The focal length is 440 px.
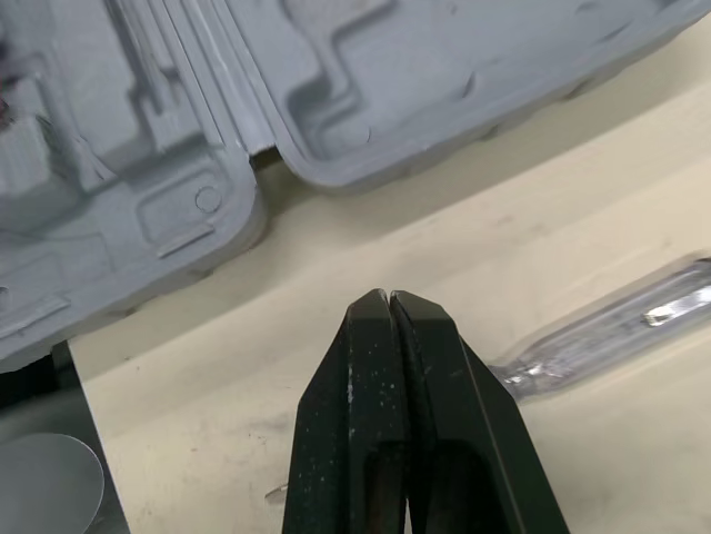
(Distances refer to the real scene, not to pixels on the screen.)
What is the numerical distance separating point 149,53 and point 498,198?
10.9cm

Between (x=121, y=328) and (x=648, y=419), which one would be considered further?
(x=121, y=328)

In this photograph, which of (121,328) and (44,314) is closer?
(44,314)

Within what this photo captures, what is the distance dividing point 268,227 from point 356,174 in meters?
0.04

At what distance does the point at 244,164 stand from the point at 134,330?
0.209 ft

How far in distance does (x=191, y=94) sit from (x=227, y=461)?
10.0cm

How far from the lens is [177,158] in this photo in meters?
0.12

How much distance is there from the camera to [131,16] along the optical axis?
0.13 m

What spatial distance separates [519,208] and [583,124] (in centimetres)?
3.1

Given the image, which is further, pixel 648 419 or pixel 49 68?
pixel 49 68

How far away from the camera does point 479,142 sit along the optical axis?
126mm

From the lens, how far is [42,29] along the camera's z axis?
5.55 inches

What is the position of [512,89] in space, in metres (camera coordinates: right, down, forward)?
(0.038, -0.044, 0.103)

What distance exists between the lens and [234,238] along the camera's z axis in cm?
10.5

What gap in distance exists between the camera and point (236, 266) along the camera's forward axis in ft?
0.42

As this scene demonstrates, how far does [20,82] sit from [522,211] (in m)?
0.16

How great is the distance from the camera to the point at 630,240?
11.7 centimetres

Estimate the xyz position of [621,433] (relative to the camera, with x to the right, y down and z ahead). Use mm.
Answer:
(68, 41, 110)

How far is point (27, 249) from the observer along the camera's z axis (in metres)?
0.13

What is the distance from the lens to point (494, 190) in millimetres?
123

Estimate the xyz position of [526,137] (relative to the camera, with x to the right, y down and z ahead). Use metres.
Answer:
(0.049, -0.039, 0.124)
